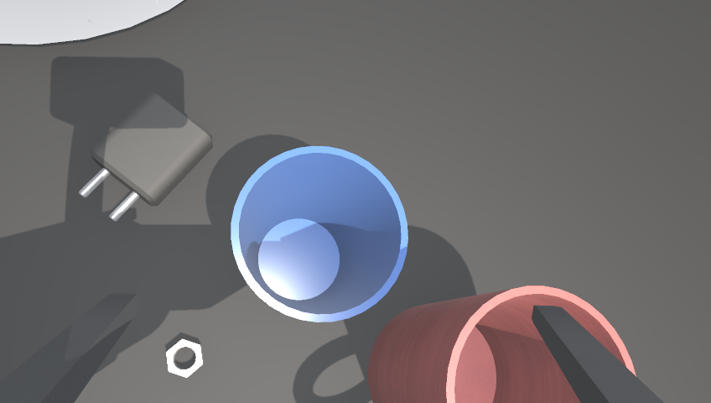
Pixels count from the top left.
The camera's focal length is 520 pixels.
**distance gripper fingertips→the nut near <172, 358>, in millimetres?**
144 mm

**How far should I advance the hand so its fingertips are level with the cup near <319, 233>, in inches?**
5.5 in

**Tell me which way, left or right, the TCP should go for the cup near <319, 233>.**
left

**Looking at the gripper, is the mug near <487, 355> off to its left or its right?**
right

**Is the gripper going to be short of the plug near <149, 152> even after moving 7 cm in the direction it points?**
yes

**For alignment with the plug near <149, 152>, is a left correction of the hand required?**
yes

